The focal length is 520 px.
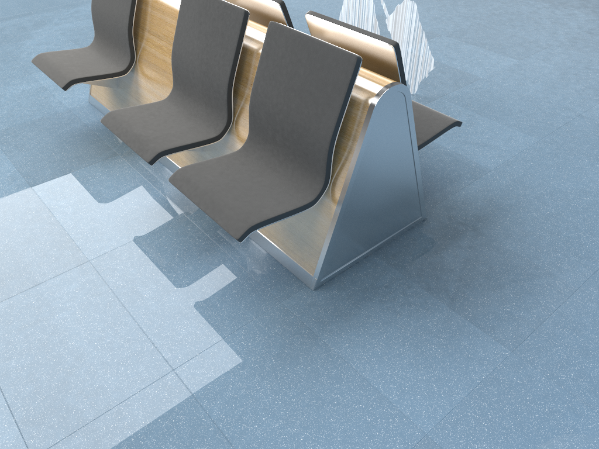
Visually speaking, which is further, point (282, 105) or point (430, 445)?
point (282, 105)

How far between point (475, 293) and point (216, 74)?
57.4 inches

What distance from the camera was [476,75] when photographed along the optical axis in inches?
149

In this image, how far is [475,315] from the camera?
2032mm

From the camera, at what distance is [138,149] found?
7.41ft

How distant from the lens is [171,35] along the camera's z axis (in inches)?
105

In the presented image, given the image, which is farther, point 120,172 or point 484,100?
point 484,100

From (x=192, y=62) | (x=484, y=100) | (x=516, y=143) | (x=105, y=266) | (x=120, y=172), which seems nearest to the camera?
(x=105, y=266)

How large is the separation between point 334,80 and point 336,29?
1.09 ft

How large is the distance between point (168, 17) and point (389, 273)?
1.72 m

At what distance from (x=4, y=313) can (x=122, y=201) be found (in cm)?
78

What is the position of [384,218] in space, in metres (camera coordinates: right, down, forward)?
(0.37, -0.02, 2.25)

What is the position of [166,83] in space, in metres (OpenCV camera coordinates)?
(-0.71, -0.75, 2.76)

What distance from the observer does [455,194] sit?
266 cm

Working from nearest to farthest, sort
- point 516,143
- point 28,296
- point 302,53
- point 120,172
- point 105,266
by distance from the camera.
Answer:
1. point 302,53
2. point 28,296
3. point 105,266
4. point 120,172
5. point 516,143

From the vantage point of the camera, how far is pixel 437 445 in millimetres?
1626

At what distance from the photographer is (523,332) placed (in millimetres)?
1968

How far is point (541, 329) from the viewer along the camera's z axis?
198 cm

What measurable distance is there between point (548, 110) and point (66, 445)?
3.25 meters

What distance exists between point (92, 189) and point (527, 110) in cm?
270

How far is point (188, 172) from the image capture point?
208 cm

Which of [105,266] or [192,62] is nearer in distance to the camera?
[105,266]

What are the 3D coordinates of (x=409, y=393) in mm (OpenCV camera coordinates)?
(376, 576, 1770)
